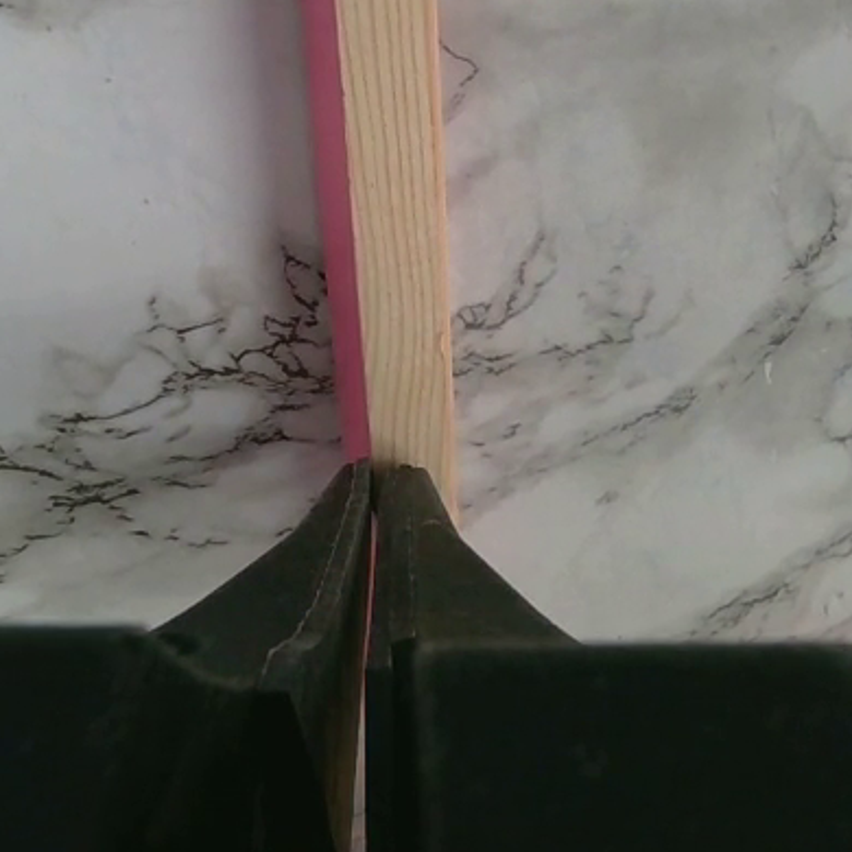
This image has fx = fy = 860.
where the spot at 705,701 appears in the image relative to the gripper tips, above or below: below
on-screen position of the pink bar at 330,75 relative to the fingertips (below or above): above
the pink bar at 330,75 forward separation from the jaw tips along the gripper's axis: 44 mm
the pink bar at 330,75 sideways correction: 8 mm to the left
